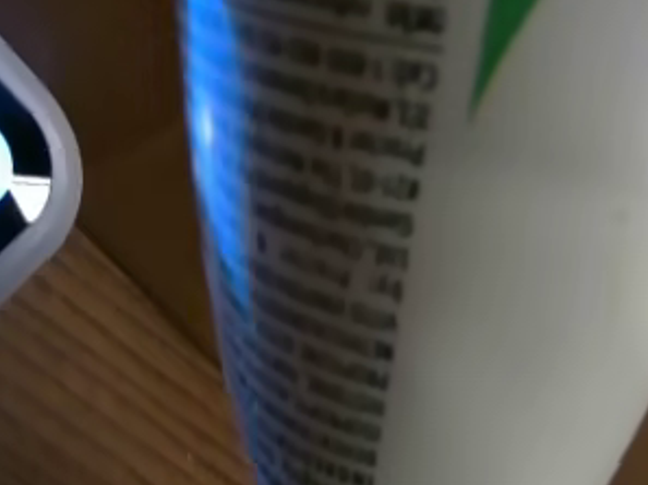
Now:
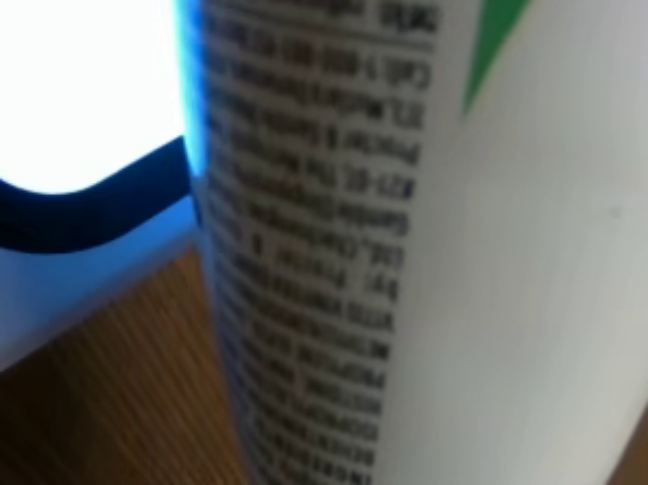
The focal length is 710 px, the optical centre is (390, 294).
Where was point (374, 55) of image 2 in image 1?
moved
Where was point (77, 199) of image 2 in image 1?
out of view
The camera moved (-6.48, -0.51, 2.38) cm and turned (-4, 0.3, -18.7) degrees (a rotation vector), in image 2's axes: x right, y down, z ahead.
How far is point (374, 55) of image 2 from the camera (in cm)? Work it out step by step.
Match in image 1: it moved, so can't triangulate
Estimated depth ≈ 4.4 cm
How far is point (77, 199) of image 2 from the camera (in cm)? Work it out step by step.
Match in image 1: out of view, so can't triangulate
Estimated depth ≈ 7.7 cm
